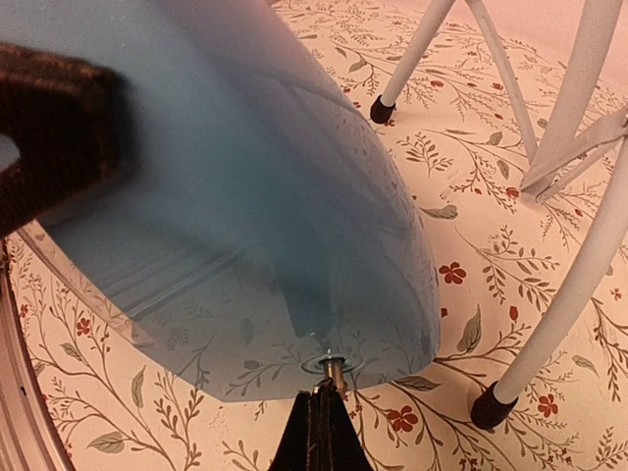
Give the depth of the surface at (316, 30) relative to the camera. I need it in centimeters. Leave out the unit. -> 45
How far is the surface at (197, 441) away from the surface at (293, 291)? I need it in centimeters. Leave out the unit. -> 15
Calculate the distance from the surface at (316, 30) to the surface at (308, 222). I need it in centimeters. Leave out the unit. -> 50
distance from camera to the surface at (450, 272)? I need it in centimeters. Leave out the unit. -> 20
